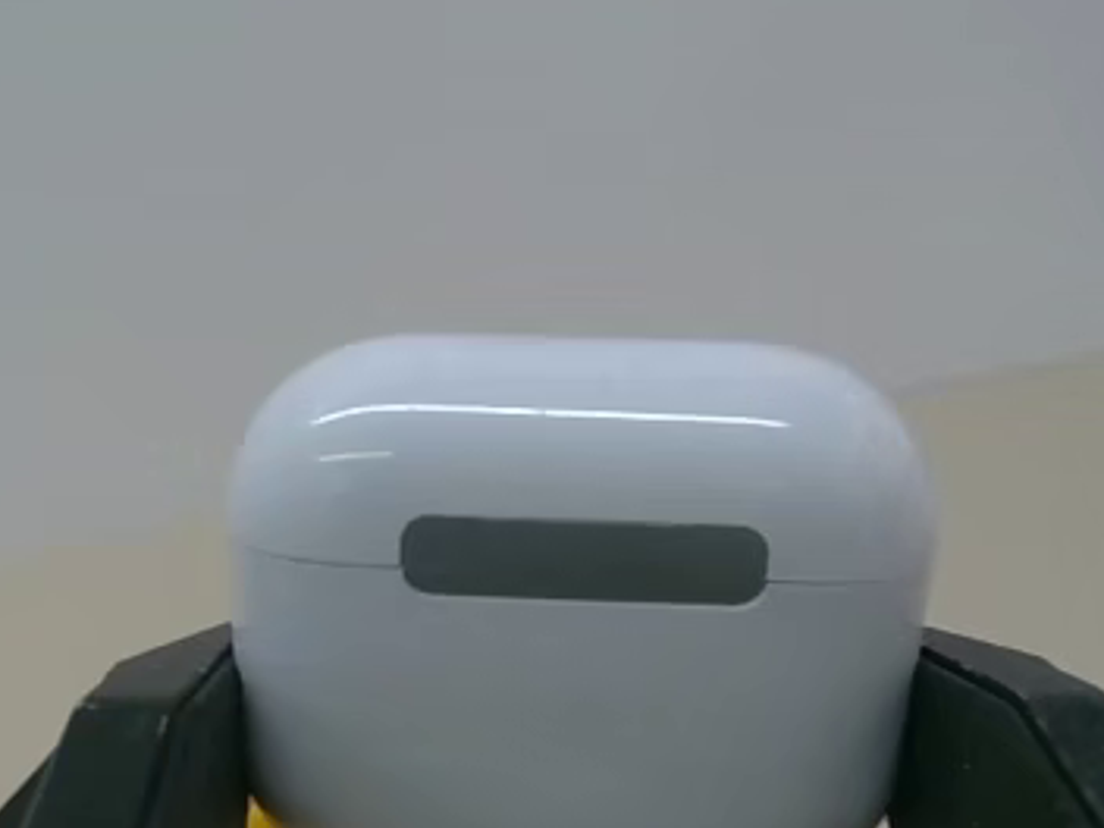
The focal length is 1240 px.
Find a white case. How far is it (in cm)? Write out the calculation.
Location: (581, 619)
Endpoints: (235, 608), (921, 633)
Size in pixels = sqrt((921 - 235)^2 + (633 - 608)^2) = 686 px
Actual size ≈ 4.8 cm
Distance from the camera = focal length * actual size / size in pixels = 1240 * 4.8 / 686 = 8.7 cm
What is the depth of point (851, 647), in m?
0.083
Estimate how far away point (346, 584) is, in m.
0.086
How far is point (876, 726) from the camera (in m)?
0.086
